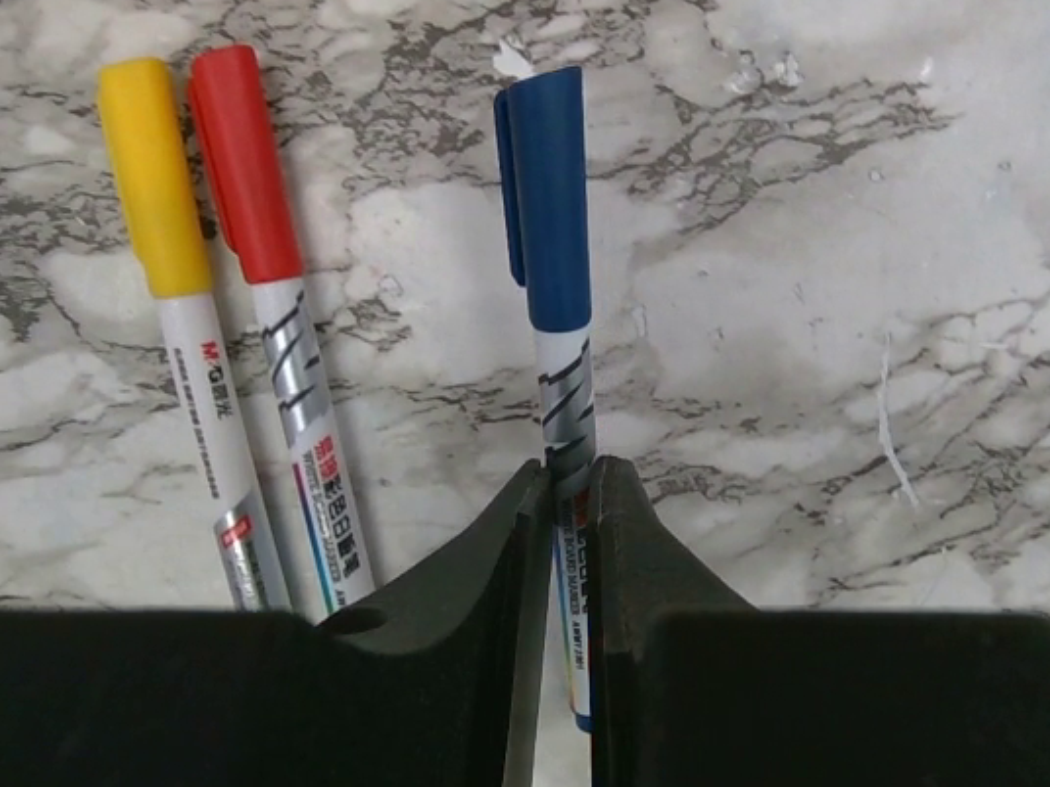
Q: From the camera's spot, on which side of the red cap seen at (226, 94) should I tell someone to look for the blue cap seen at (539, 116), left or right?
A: right
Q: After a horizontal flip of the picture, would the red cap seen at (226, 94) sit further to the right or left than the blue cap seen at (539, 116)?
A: right
